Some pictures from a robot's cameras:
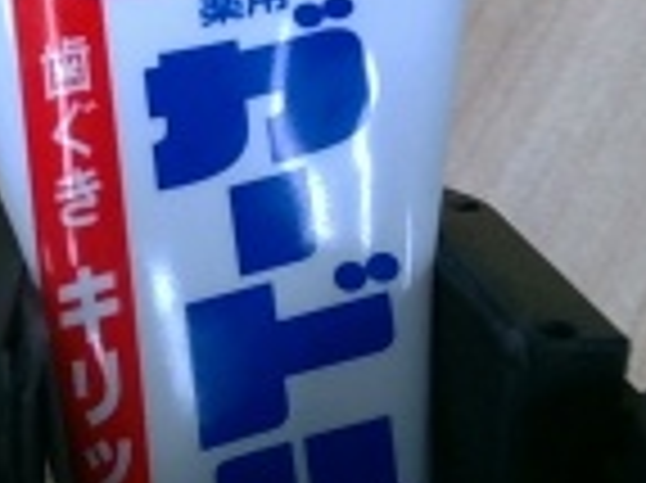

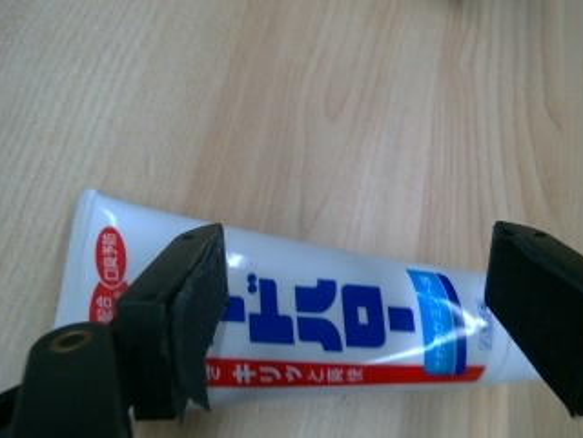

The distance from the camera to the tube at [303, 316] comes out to 10.9 centimeters.
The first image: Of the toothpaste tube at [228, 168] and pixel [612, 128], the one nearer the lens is the toothpaste tube at [228, 168].
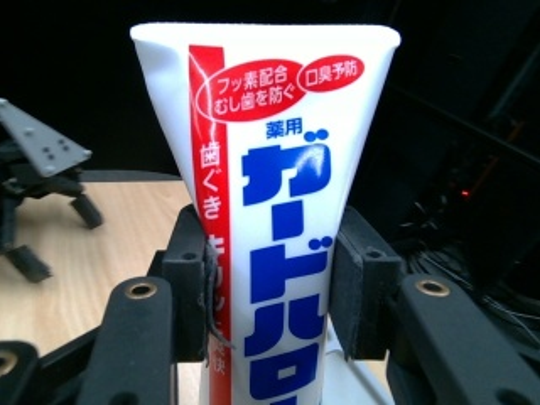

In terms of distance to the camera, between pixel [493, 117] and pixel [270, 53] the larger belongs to pixel [493, 117].
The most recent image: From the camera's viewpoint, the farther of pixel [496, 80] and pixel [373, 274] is pixel [496, 80].
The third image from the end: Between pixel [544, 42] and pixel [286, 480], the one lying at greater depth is pixel [544, 42].
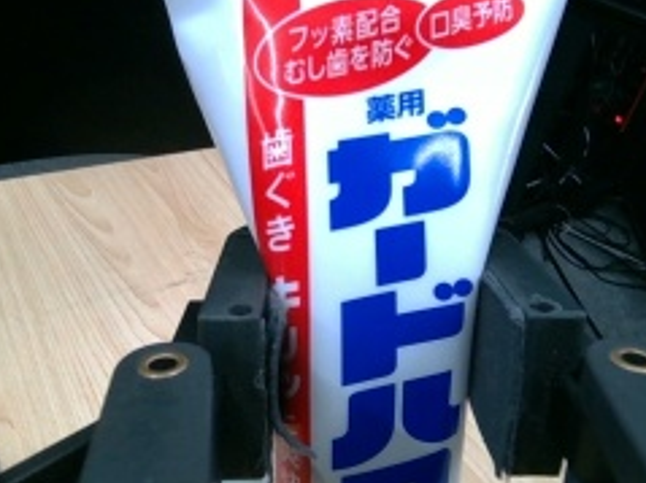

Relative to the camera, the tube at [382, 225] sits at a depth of 7.9 centimeters.
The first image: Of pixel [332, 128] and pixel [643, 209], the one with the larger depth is pixel [643, 209].
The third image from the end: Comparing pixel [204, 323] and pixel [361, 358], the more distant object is pixel [361, 358].
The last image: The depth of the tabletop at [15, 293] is 36.1 centimeters.
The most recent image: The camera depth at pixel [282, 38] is 6.8 centimeters.
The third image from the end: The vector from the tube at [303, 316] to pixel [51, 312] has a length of 7.0 centimeters.
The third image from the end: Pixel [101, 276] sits 10.6 centimeters from the camera.
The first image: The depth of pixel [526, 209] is 13.1 centimeters.
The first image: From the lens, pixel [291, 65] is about 7.4 centimeters away.
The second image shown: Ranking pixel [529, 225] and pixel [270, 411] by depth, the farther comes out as pixel [529, 225].
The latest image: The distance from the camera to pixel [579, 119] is 174.7 centimeters.
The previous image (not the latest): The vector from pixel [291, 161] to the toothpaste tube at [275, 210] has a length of 1.1 centimeters.
